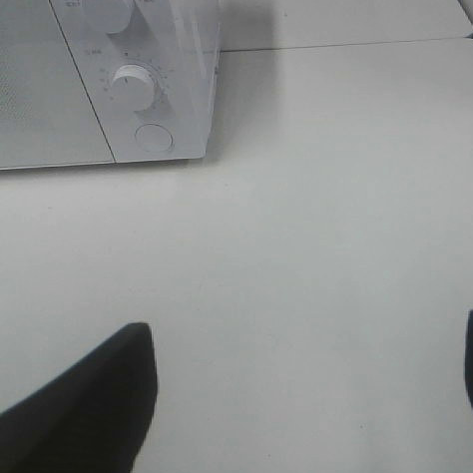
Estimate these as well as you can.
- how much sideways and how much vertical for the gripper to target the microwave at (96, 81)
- 17.5 cm left, 2.9 cm up
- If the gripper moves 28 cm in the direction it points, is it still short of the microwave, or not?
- Yes
